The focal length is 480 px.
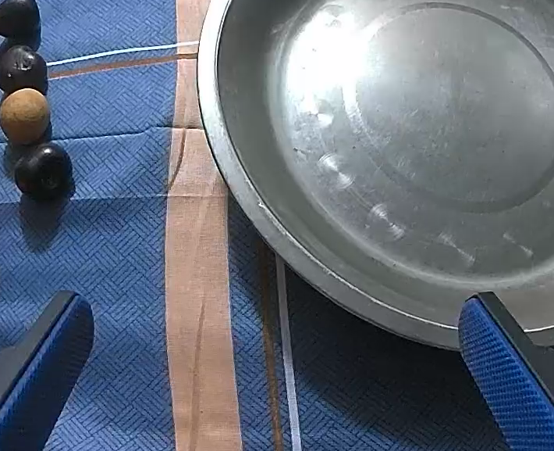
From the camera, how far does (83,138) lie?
21.2 centimetres

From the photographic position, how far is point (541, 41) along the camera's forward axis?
21.7 centimetres

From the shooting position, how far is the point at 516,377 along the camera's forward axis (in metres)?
0.084

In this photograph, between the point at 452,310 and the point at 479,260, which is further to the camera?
the point at 479,260

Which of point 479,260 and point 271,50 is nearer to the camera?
point 479,260

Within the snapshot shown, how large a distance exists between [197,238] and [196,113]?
0.059m

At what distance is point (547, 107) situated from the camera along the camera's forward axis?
0.677 ft

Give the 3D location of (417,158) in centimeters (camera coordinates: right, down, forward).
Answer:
(6.2, -2.8, 20.2)

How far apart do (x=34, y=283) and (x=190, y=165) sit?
3.47 inches

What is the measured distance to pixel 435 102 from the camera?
20.9 centimetres

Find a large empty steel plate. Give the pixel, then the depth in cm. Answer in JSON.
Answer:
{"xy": [447, 112], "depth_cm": 20.8}

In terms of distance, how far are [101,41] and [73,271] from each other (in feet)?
0.394

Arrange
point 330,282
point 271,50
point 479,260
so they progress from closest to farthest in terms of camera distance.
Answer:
point 330,282
point 479,260
point 271,50

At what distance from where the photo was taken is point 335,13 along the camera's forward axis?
0.224 meters

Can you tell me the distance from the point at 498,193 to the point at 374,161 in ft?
0.192

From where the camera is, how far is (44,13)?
0.235 meters

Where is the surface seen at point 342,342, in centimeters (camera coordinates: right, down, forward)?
(2.5, 4.6, 18.1)

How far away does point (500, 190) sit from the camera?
0.645 ft
